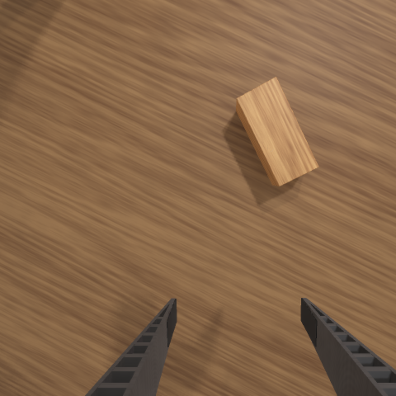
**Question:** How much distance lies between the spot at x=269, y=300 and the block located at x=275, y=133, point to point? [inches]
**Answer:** about 8.9 inches

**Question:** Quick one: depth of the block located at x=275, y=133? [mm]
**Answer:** about 230 millimetres

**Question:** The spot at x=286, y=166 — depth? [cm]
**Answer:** about 23.1 centimetres

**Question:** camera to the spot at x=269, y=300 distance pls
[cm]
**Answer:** about 29.7 centimetres

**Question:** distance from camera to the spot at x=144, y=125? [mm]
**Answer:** about 302 millimetres

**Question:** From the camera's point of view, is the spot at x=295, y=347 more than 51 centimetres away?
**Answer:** no

